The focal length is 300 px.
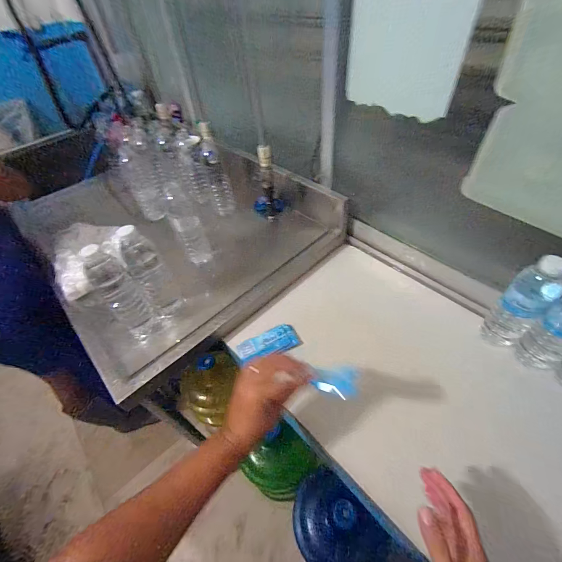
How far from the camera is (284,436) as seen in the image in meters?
0.846

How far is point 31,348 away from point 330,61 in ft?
3.567

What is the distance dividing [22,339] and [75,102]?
907mm

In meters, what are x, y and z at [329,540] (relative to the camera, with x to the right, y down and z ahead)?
(0.120, 0.633, 0.726)

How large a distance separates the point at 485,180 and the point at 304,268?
15.84 inches

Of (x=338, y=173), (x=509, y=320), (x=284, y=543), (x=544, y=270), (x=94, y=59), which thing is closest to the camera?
(x=544, y=270)

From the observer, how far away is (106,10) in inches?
52.39

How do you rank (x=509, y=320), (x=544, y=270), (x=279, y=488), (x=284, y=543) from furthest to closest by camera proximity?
(x=284, y=543) > (x=279, y=488) > (x=509, y=320) > (x=544, y=270)

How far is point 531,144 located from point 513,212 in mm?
104

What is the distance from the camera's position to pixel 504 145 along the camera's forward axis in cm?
45.2

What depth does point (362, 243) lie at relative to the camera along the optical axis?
2.499 feet

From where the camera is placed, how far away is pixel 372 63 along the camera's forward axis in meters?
0.526

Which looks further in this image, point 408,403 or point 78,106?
point 78,106

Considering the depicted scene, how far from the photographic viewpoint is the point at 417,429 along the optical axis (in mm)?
519

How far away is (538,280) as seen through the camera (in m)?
0.460

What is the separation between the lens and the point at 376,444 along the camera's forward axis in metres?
0.553

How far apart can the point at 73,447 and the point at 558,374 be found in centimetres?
170.0

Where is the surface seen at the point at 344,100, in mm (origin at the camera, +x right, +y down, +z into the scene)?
(131, -369, 596)

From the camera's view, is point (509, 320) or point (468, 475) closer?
point (468, 475)

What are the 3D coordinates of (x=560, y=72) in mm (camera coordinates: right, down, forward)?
(365, -273, 377)

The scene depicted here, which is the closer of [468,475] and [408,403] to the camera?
[468,475]

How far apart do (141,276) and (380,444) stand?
1.803ft

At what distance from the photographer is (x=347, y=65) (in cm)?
55.2
